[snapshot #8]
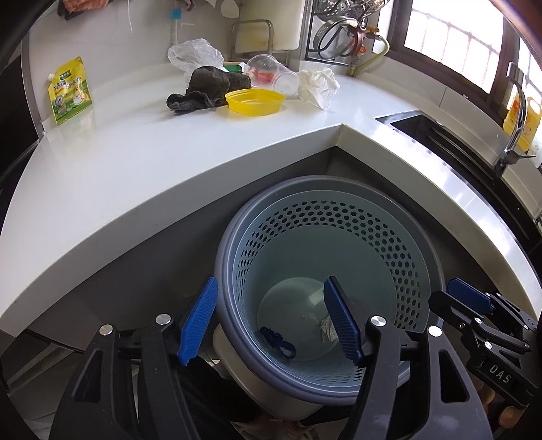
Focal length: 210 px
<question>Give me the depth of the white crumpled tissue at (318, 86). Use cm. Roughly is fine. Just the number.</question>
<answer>24</answer>
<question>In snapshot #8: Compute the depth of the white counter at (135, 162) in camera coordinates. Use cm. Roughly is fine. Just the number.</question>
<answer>16</answer>
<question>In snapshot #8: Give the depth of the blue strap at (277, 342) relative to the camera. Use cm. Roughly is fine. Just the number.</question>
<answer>36</answer>
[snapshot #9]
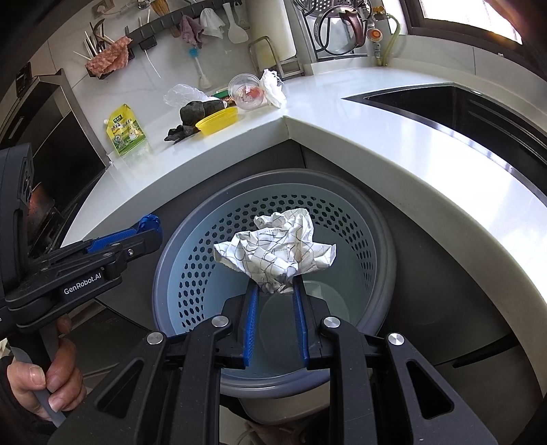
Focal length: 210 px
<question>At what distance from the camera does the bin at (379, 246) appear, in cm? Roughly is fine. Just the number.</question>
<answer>17</answer>
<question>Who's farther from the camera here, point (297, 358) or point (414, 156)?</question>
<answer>point (297, 358)</answer>
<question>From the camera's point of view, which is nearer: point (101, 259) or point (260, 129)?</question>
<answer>point (101, 259)</answer>
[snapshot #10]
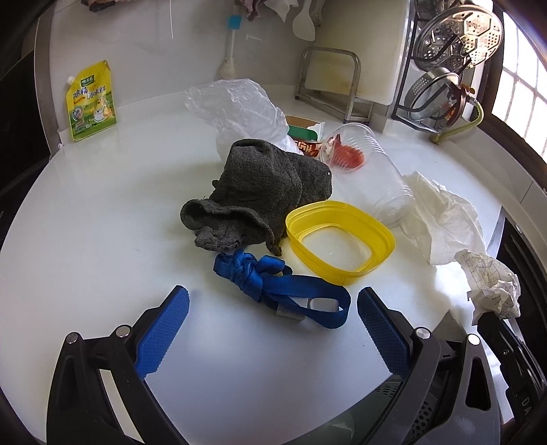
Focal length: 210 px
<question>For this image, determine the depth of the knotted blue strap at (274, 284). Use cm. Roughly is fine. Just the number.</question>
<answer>12</answer>
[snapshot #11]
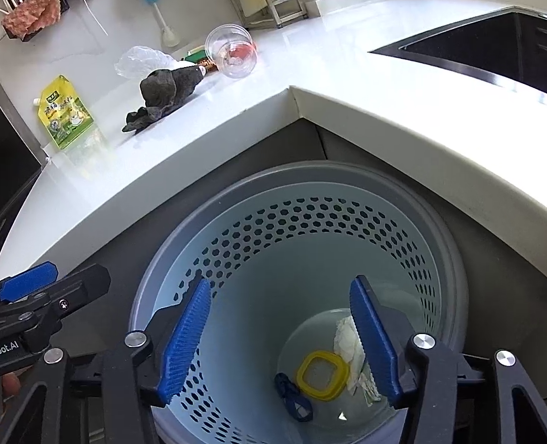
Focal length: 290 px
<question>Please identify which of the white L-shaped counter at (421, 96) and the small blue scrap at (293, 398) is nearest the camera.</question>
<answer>white L-shaped counter</answer>
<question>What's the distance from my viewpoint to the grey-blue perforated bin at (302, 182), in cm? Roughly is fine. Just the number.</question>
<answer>28</answer>
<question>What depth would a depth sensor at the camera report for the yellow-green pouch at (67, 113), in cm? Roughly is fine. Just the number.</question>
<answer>60</answer>
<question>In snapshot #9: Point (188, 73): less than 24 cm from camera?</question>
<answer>No</answer>
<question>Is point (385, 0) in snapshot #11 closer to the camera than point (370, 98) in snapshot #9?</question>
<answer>No</answer>
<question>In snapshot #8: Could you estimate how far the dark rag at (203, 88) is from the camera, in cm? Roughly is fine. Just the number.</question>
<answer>24</answer>
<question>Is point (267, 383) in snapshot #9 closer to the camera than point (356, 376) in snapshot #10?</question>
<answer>No</answer>
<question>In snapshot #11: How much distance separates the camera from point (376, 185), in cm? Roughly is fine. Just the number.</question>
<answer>23</answer>
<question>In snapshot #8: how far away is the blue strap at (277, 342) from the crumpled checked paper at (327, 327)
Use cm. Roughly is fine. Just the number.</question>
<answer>10</answer>
